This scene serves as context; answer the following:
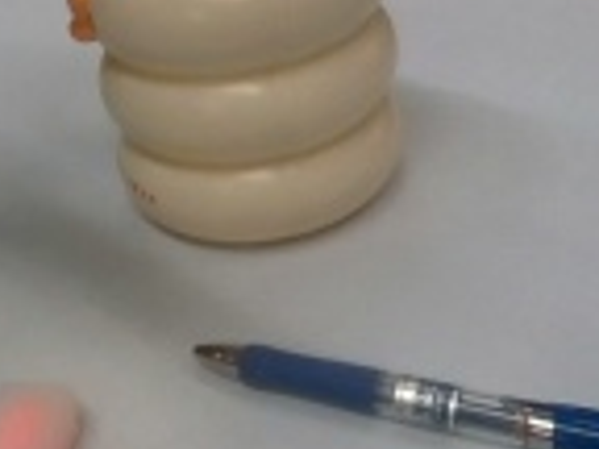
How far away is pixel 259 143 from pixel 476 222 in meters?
0.079

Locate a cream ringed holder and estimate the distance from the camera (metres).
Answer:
[259, 56], 0.265 metres

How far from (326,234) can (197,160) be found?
0.176ft

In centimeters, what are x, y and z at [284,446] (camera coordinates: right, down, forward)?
(-0.5, 5.8, 24.2)

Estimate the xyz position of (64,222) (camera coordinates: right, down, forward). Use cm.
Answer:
(-8.9, -0.1, 33.5)

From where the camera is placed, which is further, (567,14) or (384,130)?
(567,14)

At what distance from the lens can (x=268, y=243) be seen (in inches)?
12.30

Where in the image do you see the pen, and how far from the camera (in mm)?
(476, 413), 239 mm

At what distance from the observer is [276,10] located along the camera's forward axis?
0.258 meters

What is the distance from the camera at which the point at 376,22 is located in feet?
0.956

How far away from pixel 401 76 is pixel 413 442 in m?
0.198

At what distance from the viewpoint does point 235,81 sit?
0.891 feet

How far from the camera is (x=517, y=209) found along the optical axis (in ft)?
1.034

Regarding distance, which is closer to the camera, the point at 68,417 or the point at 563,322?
the point at 68,417

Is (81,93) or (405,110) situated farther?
(81,93)

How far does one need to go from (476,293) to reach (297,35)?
94mm

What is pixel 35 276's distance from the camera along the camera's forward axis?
0.310 metres

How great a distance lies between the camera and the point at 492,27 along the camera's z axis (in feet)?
1.405

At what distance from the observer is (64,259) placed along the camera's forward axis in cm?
31.6
